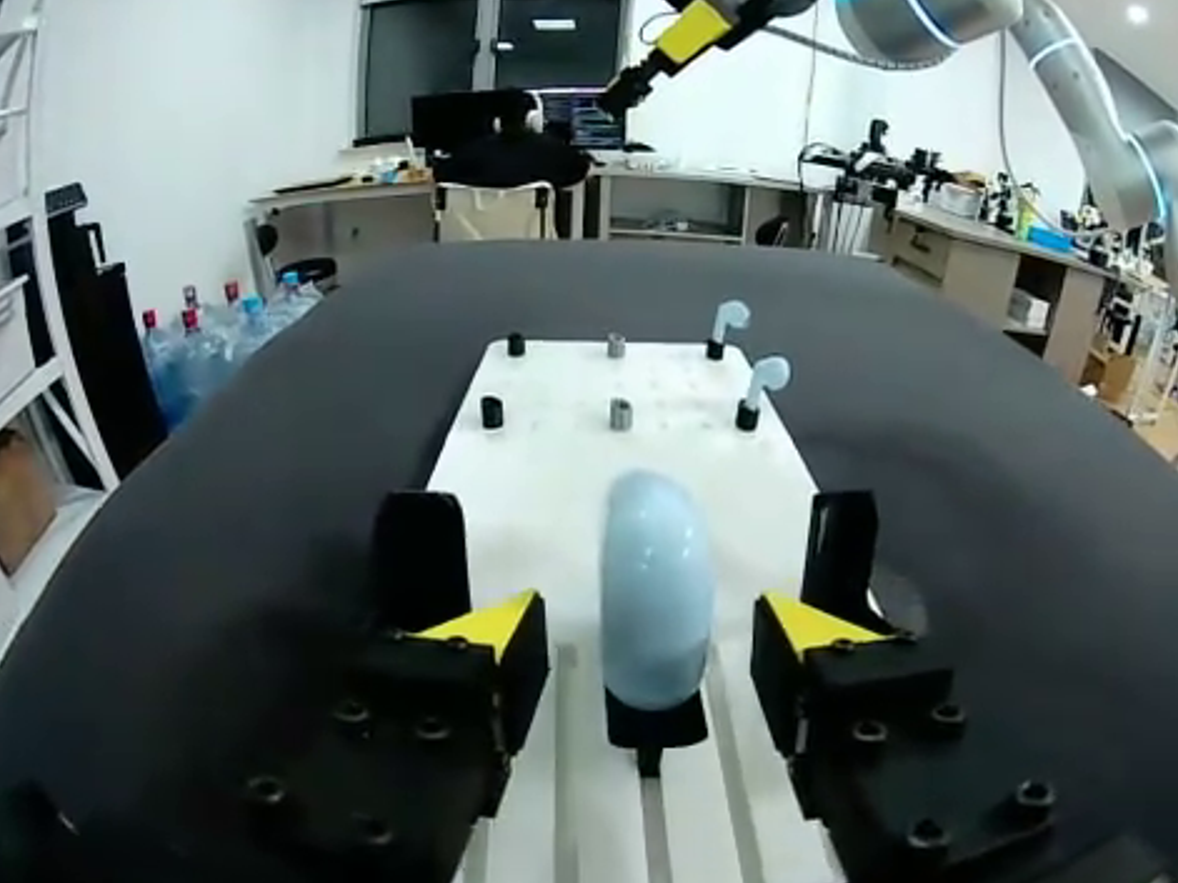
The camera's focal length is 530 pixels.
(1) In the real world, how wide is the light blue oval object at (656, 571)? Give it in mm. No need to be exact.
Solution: 22
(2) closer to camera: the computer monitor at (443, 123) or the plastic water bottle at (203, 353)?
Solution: plastic water bottle
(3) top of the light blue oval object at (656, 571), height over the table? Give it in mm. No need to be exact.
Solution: 67
